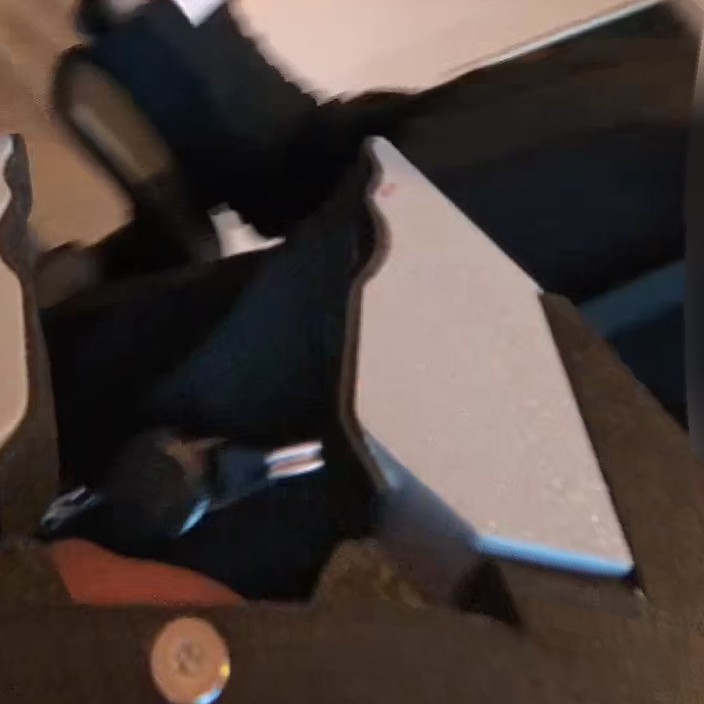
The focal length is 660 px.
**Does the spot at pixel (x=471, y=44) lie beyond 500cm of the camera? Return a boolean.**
False

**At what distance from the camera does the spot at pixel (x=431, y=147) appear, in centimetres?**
30.8cm

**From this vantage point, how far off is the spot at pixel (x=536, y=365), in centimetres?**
8.9cm

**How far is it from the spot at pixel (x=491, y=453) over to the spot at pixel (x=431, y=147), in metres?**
0.253m

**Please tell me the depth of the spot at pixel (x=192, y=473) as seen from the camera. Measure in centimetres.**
22.7cm

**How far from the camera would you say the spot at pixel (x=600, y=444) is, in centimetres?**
8.2cm

